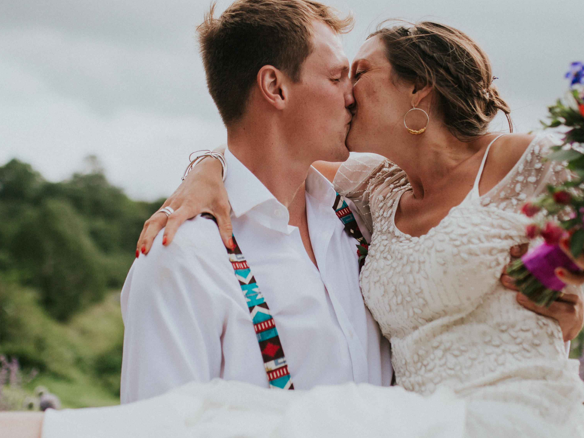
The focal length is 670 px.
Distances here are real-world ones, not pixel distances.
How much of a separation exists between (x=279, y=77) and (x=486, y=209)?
1001 mm

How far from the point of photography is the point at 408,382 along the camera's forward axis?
2315 mm

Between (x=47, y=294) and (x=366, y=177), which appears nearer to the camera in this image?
(x=366, y=177)

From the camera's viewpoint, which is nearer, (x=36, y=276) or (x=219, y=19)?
(x=219, y=19)

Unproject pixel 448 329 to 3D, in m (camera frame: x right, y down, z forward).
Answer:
(0.54, 0.38, 2.28)

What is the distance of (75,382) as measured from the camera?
659cm

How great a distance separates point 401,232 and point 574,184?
0.85 meters

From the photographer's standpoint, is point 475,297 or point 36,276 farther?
point 36,276

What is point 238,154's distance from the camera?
9.14ft

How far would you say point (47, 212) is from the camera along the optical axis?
8074mm

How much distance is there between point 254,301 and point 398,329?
1.80 ft

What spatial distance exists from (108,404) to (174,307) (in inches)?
189

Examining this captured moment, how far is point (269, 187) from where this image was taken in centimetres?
272

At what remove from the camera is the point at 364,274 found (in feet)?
8.51

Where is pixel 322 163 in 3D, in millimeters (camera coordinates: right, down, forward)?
(153, -279, 3339)

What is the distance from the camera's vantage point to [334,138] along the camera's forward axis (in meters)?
2.70

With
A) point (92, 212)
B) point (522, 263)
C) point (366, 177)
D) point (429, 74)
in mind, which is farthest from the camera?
point (92, 212)

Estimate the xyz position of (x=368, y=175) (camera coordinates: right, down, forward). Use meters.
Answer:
(0.36, -0.21, 3.14)

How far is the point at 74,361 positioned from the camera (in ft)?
22.7

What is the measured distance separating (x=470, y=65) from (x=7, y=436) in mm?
2023

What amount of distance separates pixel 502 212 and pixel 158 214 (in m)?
1.22

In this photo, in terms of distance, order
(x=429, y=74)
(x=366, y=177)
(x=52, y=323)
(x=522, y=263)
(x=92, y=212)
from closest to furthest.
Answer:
(x=522, y=263)
(x=429, y=74)
(x=366, y=177)
(x=52, y=323)
(x=92, y=212)

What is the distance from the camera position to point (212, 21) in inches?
114
